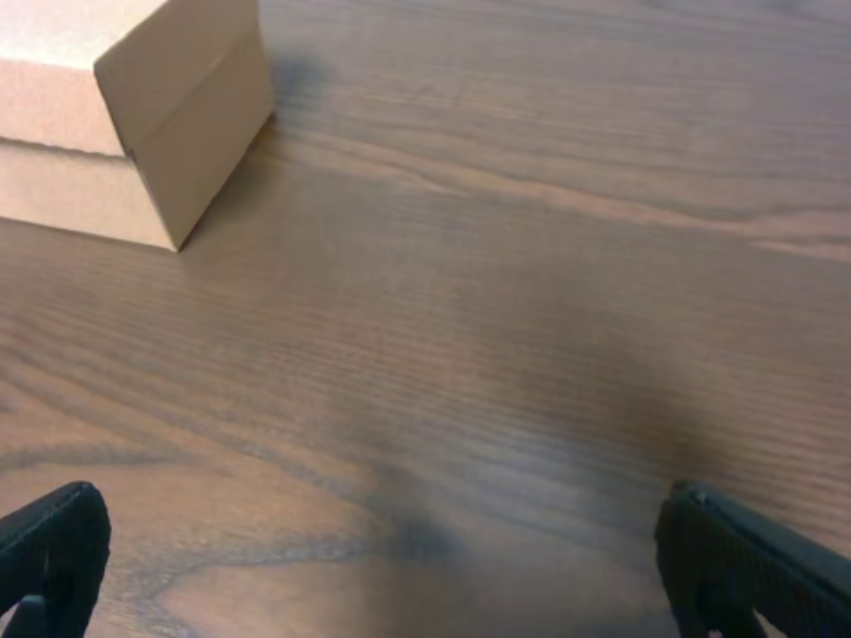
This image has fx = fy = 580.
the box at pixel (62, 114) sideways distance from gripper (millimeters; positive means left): +127
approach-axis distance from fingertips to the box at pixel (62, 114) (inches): 7
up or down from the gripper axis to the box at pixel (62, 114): up
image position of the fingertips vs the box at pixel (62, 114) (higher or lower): lower
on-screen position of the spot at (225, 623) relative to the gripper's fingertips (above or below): below
